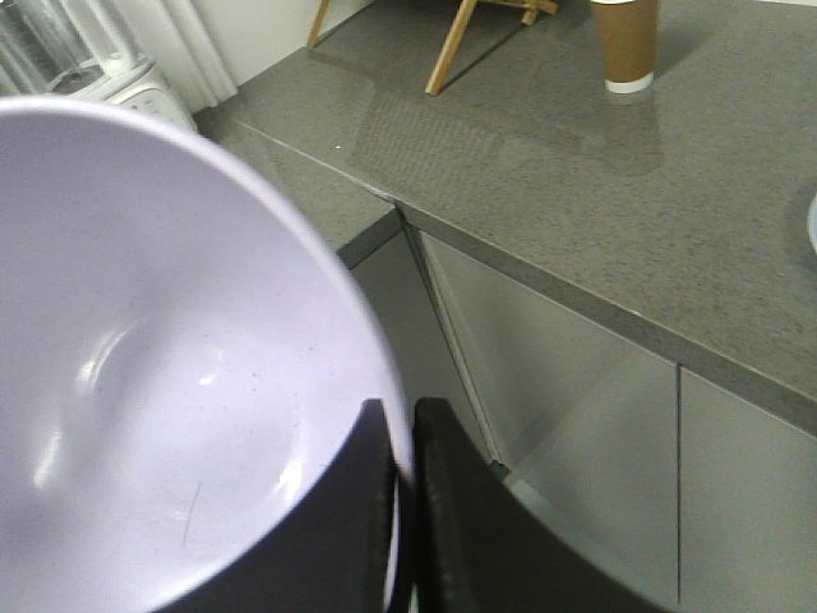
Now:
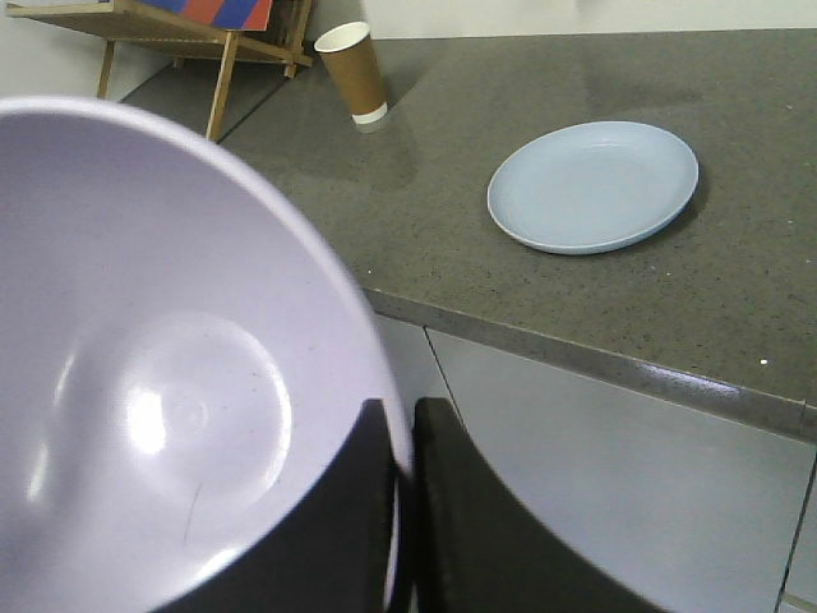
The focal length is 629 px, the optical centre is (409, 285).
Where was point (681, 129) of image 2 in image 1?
out of view
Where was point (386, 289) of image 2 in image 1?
[645, 314]
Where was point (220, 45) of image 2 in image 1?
out of view
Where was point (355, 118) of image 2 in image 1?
[610, 85]
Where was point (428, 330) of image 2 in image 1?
[684, 372]
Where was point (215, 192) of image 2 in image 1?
moved
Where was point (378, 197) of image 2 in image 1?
[636, 190]
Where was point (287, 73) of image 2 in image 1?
[526, 19]
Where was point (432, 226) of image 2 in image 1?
[711, 243]
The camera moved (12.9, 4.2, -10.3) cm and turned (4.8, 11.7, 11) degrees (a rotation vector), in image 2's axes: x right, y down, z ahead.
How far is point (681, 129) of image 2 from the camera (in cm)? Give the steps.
In image 1: out of view, so can't triangulate
Estimated depth ≈ 76.5 cm
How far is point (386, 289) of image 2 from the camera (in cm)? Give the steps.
In image 1: (645, 314)
Lens distortion: small
With the camera's turn undone = (645, 314) rotated by (-4.8, -11.7, -11) degrees = (515, 332)
Parallax in x = 515 − 386 = 129 px
Pixels from centre = 515 − 409 = 106 px
Depth = (focal length × move right − pixels from centre × move ahead) / parallax = (629 × 12.9 − 106 × (-10.3)) / 129 = (8114.1 − (-1091.8)) / 129 = 9205.9 / 129 = 71.4 cm
